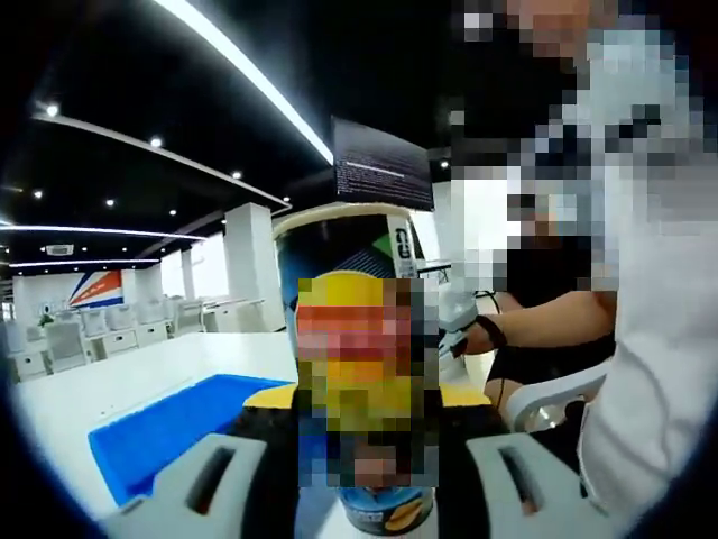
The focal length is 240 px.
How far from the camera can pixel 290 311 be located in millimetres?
96

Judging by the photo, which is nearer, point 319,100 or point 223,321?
point 319,100

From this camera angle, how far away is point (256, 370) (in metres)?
0.46

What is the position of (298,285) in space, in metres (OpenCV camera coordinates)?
(-0.027, 0.005, 0.093)

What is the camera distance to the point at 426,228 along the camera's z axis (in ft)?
13.75

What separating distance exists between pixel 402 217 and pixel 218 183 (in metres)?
4.41

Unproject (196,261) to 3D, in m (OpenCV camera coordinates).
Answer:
(-4.320, -0.317, 4.890)

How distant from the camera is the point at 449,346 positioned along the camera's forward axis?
0.33 m

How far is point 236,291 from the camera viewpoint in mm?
4070

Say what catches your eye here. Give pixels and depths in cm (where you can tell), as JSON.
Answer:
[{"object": "can", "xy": [348, 337], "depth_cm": 8.8}, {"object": "blue box", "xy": [168, 432]}, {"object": "dark screen", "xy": [381, 163], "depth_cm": 92.2}]

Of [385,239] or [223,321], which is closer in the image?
[385,239]

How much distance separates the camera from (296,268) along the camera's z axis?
0.312 ft

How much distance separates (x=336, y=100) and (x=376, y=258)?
9.322 feet

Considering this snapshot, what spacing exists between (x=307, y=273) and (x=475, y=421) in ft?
0.28

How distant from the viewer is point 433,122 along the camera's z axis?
2708mm

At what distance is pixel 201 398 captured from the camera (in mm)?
211

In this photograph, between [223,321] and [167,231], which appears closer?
[223,321]

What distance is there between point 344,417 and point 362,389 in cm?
1.5
